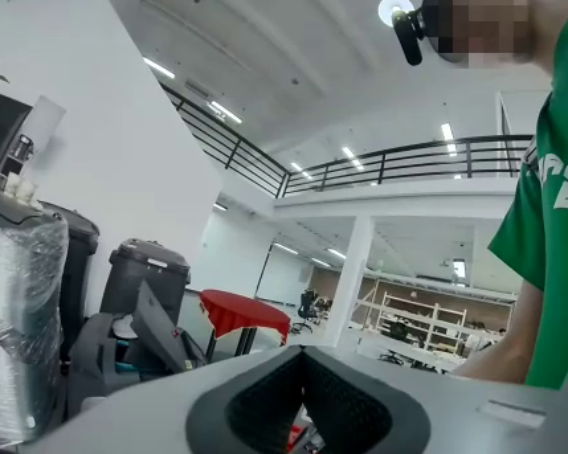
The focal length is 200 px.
Work out how far the point at (311, 309) is from the camera's viewpoint. 545 cm
Work out how far the point at (419, 142) is from the camera's viewpoint. 481 cm
Work out how far the point at (430, 363) is from the camera's viewpoint. 148 cm
Work out how far the point at (332, 99) is from the camera's viewpoint. 507 cm
Work out how far the point at (417, 105) is from the camera's viewpoint. 400 cm
Work out how far the point at (208, 80) is from the camera's viewpoint. 560 cm
